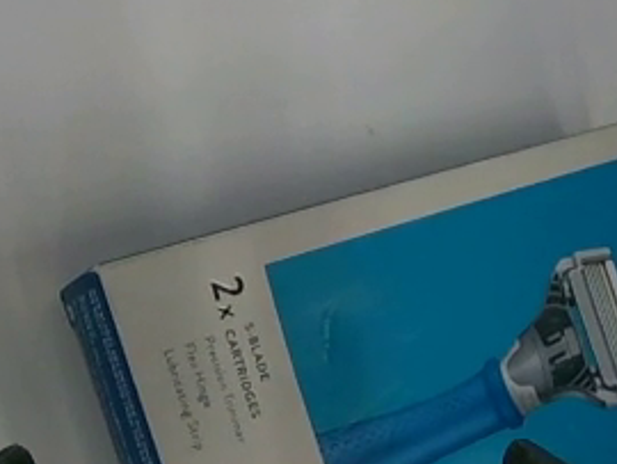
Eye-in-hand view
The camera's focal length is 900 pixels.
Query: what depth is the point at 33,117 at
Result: Approximately 23.4 cm.
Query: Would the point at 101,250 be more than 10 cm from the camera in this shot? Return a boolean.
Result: True
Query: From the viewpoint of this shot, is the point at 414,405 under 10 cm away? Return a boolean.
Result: False
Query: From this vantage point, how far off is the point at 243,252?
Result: Approximately 21.5 cm.
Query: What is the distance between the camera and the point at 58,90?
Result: Approximately 23.8 cm.
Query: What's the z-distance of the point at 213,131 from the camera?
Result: Approximately 25.8 cm.
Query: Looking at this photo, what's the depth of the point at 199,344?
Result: Approximately 20.5 cm.
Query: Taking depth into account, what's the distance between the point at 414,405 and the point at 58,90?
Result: Approximately 12.4 cm.
